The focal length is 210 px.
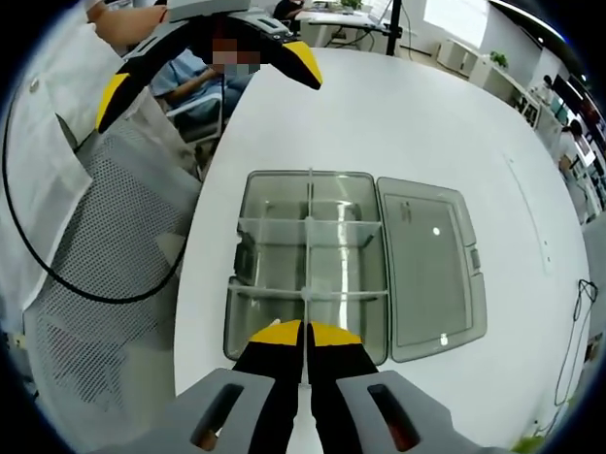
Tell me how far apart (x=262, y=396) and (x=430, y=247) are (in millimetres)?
184

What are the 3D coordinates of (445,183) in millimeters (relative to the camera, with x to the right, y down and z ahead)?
(195, -61, 230)

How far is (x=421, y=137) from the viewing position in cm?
27.0

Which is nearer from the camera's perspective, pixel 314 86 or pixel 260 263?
pixel 314 86

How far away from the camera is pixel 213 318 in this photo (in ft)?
0.556

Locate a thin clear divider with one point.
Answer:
(307, 255)

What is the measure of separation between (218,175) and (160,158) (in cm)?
8.1

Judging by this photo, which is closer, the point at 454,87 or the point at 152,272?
the point at 152,272

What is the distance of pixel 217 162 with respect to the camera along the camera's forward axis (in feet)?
0.835

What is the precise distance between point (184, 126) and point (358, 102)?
34.24 inches

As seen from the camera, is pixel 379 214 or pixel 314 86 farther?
pixel 379 214

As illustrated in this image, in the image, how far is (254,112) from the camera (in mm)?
305

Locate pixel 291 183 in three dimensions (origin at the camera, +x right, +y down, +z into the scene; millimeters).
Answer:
(-11, -41, 193)

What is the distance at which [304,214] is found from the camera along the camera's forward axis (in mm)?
212

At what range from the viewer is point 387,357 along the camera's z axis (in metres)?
0.114

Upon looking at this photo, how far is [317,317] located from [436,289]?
11.3 centimetres

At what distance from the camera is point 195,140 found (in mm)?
872

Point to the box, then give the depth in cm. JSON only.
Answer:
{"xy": [232, 323], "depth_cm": 13.0}

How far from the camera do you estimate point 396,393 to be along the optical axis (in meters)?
0.043
